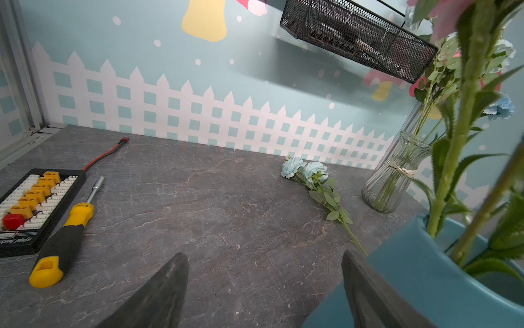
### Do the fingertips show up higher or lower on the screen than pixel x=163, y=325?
higher

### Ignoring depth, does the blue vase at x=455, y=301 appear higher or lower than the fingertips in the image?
lower

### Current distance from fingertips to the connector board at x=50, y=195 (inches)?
14.8

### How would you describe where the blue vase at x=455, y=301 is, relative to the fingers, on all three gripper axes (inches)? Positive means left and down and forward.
[-4.4, +1.1, -0.1]

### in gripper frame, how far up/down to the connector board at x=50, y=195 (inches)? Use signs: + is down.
+3.3

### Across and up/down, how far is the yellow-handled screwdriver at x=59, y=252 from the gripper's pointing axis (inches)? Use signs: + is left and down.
[+9.4, +3.9]

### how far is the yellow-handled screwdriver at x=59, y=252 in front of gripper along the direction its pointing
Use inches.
3.2

